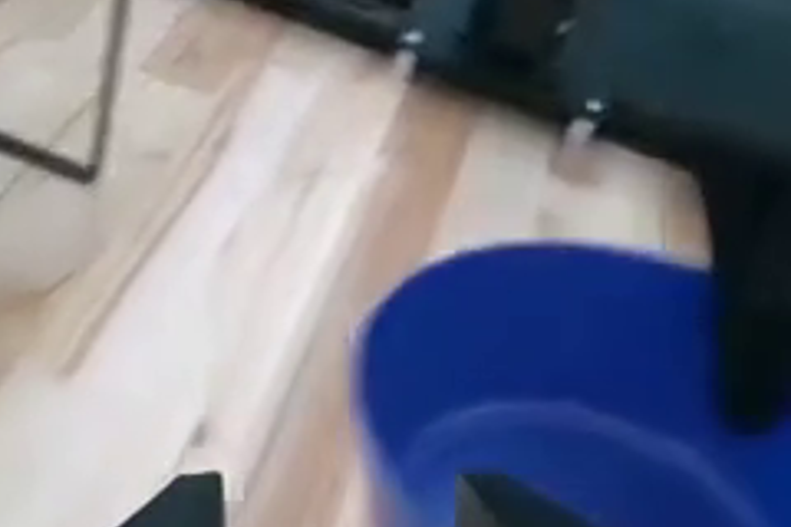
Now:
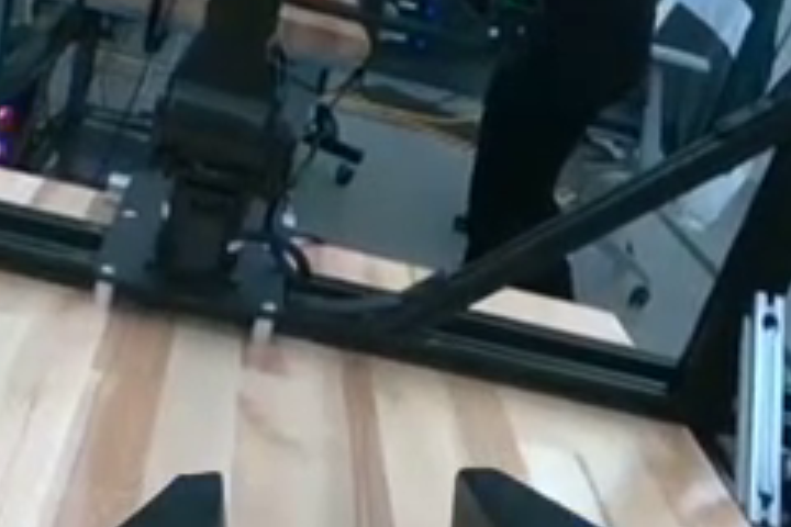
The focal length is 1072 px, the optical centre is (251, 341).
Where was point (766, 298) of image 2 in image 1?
out of view
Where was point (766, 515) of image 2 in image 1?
out of view
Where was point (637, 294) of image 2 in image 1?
out of view
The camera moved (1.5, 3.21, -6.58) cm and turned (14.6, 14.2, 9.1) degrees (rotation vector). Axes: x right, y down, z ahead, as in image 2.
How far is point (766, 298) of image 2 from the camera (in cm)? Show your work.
Same point in image 1: out of view, so can't triangulate
Estimated depth ≈ 70.2 cm
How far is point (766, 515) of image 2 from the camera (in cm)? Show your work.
Same point in image 1: out of view, so can't triangulate
Estimated depth ≈ 65.7 cm
